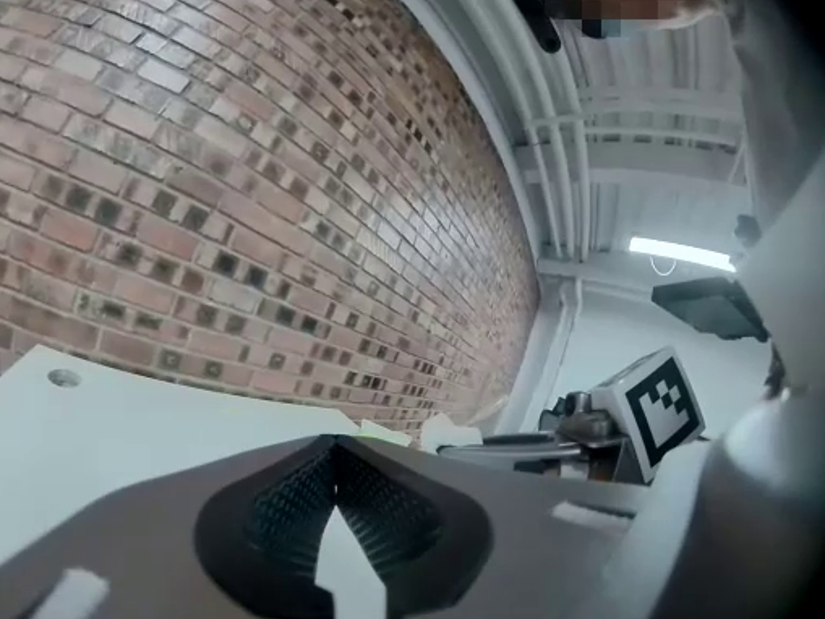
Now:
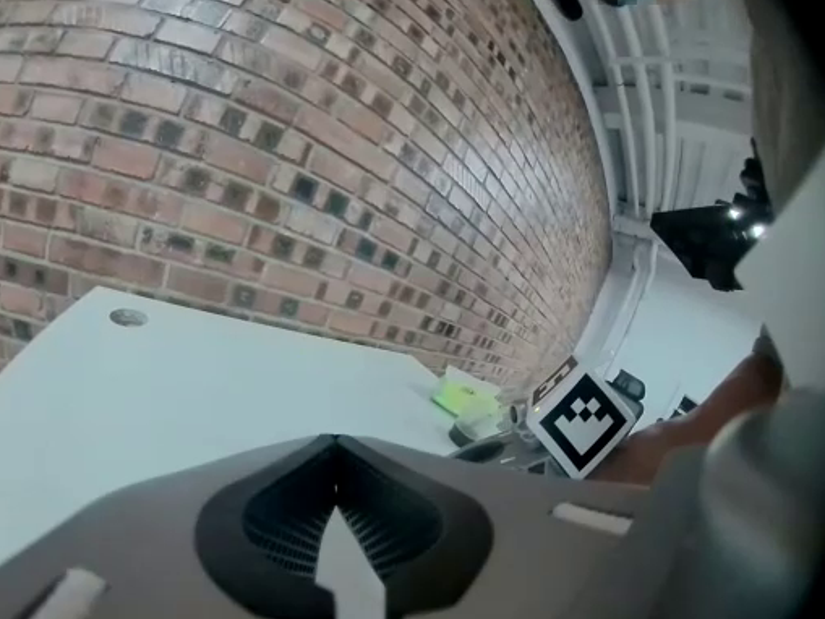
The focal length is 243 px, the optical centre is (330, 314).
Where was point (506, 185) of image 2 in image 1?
[420, 249]
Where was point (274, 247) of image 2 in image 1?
[198, 316]
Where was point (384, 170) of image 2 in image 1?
[300, 246]
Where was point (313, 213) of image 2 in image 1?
[234, 285]
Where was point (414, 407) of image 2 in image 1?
hidden
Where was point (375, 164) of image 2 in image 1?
[291, 241]
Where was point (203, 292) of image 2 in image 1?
[132, 355]
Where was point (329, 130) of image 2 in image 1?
[250, 212]
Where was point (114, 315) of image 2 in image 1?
[52, 375]
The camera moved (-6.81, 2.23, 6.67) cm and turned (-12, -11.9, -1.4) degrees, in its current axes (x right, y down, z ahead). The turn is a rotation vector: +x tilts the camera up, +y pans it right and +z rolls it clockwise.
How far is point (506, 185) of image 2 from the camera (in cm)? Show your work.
In image 1: (420, 249)
Lens distortion: too large to triangulate
Depth by eye: about 65.5 cm
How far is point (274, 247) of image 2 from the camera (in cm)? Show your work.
In image 1: (198, 316)
Lens distortion: too large to triangulate
Depth by eye: about 46.3 cm
